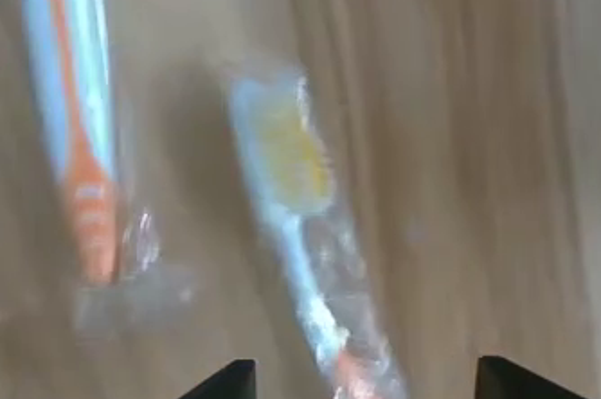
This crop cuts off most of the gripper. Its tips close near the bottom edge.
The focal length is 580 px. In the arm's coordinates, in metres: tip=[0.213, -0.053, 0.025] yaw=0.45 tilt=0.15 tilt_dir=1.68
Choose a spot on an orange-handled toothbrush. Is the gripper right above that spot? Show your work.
Orange-handled toothbrush: pixel (319, 297)
Spot straight below the gripper: (355, 319)
Offset right in the image ≈ -0.009 m
Offset up in the image ≈ 0.006 m
Image right, in the arm's axes = (cos(yaw), sin(yaw)) = (cos(0.45), sin(0.45)) = (0.900, 0.435)
Image up, in the arm's axes = (-sin(yaw), cos(yaw)) = (-0.435, 0.900)
Move = offset right × image right + offset up × image up = -0.009 × (0.900, 0.435) + 0.006 × (-0.435, 0.900) = (-0.011, 0.001) m
Target = tip + move = (0.213, -0.053) + (-0.011, 0.001) = (0.202, -0.052) m
Distance to move = √((-0.011)² + 0.001²) = 0.011 m
Lined up (within 0.02 m)? 0.011 < 0.02, so yes
